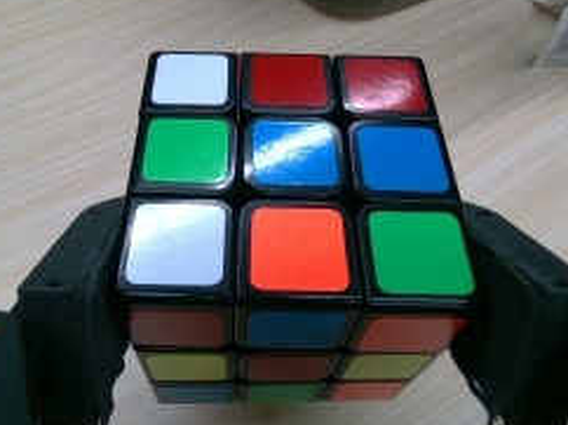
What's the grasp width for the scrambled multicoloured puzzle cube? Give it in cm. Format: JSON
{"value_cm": 5.2}
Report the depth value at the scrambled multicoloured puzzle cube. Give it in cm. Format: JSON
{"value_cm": 7.3}
